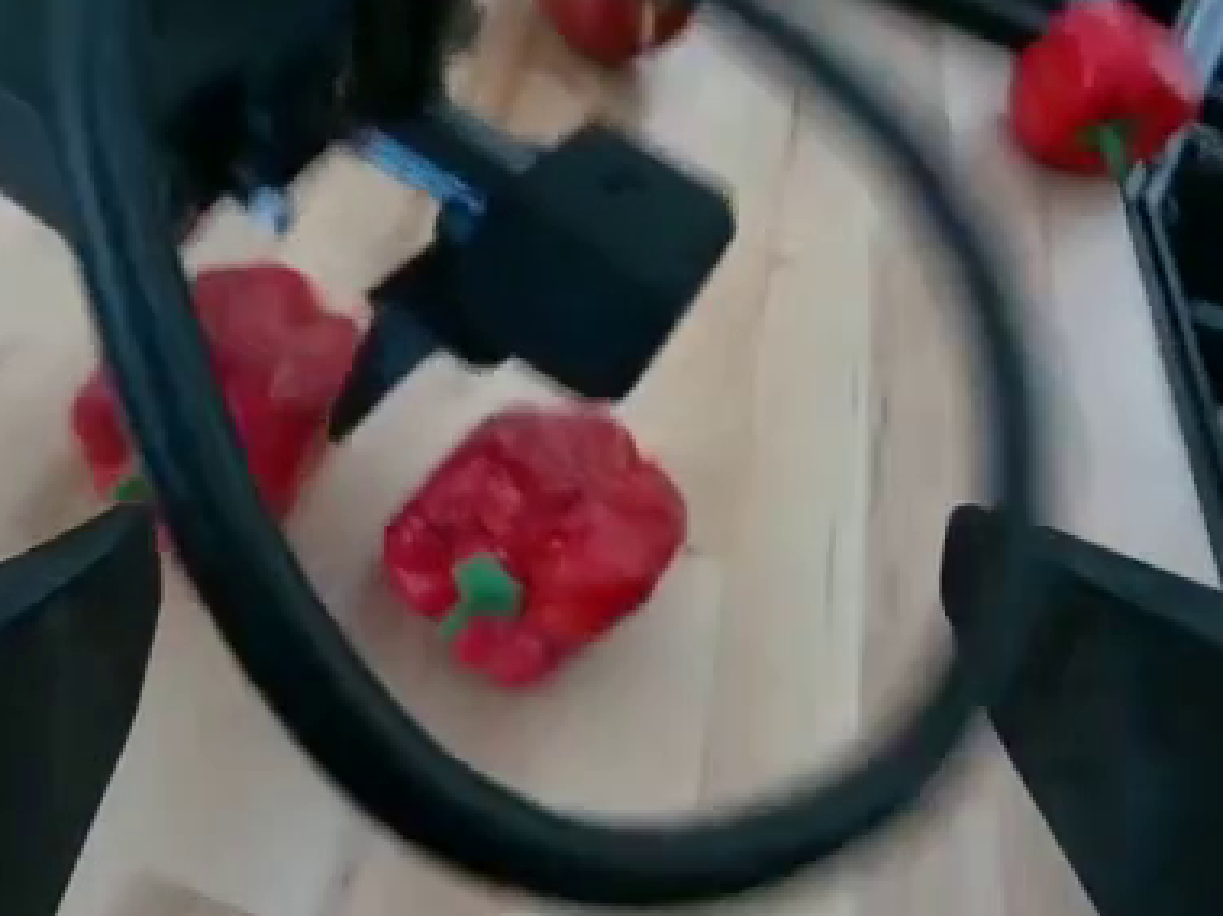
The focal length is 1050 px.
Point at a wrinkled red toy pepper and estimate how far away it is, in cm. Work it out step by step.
Location: (537, 533)
Endpoints: (443, 624), (633, 444)
Apparent span = √((633 − 443)² + (624 − 444)²) = 262 px
True span ≈ 7.0 cm
Depth = focal length × true span ÷ apparent span = 1050 × 7.0 ÷ 262 = 28.1 cm
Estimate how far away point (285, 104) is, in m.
0.16
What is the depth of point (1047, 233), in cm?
50.1
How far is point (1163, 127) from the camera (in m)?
0.51
